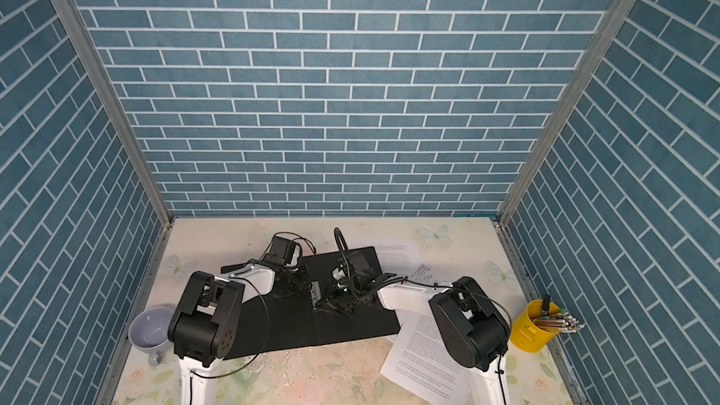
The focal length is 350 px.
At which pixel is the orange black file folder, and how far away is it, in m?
(269, 320), 0.575 m
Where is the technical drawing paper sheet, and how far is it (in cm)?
(423, 273), 109.1 cm
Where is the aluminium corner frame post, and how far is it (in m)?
(545, 158), 1.061 m
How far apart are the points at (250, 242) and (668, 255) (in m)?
1.035
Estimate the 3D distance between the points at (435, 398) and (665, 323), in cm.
47.8
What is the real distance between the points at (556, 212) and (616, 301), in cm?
30.2
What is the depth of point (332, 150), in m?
1.070
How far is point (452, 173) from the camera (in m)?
1.138
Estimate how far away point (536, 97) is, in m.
0.951
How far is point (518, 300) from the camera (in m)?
1.047
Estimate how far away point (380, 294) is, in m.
0.753
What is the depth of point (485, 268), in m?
1.109
